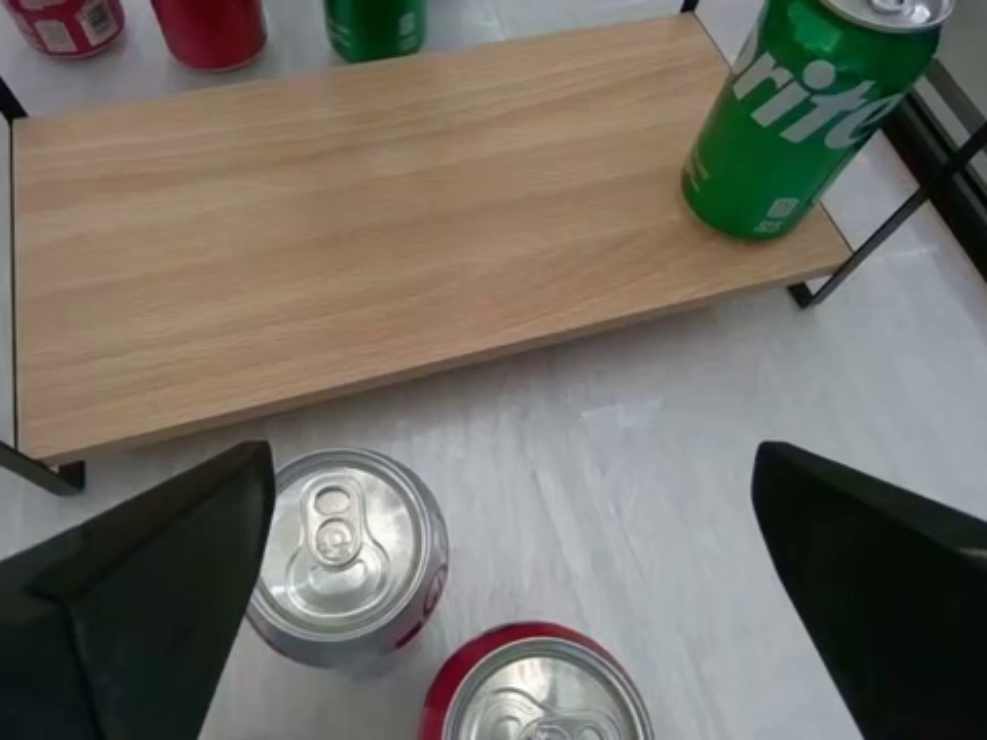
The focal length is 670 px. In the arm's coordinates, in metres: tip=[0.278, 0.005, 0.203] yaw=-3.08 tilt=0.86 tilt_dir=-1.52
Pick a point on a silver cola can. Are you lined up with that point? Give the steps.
Silver cola can: at (356, 564)
Spot straight below the gripper: (469, 635)
Offset right in the picture ≈ -0.036 m
Offset up in the picture ≈ 0.005 m
Picture right, in the arm's axes = (cos(yaw), sin(yaw)) = (cos(-3.08), sin(-3.08)) = (-0.998, -0.062)
Picture up, in the arm's axes = (-sin(yaw), cos(yaw)) = (0.062, -0.998)
Move = offset right × picture right + offset up × picture up = -0.036 × (-0.998, -0.062) + 0.005 × (0.062, -0.998) = (0.036, -0.003) m
Goal = tip + move = (0.278, 0.005) + (0.036, -0.003) = (0.314, 0.002) m
Distance to move = √(0.036² + (-0.003)²) = 0.036 m
Lined up (within 0.02 m)? 0.036 ≥ 0.02, so no
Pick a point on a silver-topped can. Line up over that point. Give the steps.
Silver-topped can: at (529, 685)
Spot straight below the gripper: (469, 635)
Offset right in the picture ≈ 0.011 m
Offset up in the picture ≈ -0.025 m
Picture right, in the arm's axes = (cos(yaw), sin(yaw)) = (cos(-3.08), sin(-3.08)) = (-0.998, -0.062)
Picture up, in the arm's axes = (-sin(yaw), cos(yaw)) = (0.062, -0.998)
Move = offset right × picture right + offset up × picture up = 0.011 × (-0.998, -0.062) + (-0.025) × (0.062, -0.998) = (-0.013, 0.024) m
Goal = tip + move = (0.278, 0.005) + (-0.013, 0.024) = (0.265, 0.029) m
Distance to move = √((-0.013)² + 0.024²) = 0.027 m
Lined up before the move (within 0.02 m)? 0.027 ≥ 0.02, so no
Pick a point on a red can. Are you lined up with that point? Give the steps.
Red can: at (204, 48)
Spot straight below the gripper: (469, 635)
Offset right in the picture ≈ -0.163 m
Offset up in the picture ≈ 0.336 m
Picture right, in the arm's axes = (cos(yaw), sin(yaw)) = (cos(-3.08), sin(-3.08)) = (-0.998, -0.062)
Picture up, in the arm's axes = (-sin(yaw), cos(yaw)) = (0.062, -0.998)
Move = offset right × picture right + offset up × picture up = -0.163 × (-0.998, -0.062) + 0.336 × (0.062, -0.998) = (0.184, -0.325) m
Goal = tip + move = (0.278, 0.005) + (0.184, -0.325) = (0.462, -0.320) m
Distance to move = √(0.184² + (-0.325)²) = 0.373 m
Lined up (within 0.02 m)? 0.373 ≥ 0.02, so no
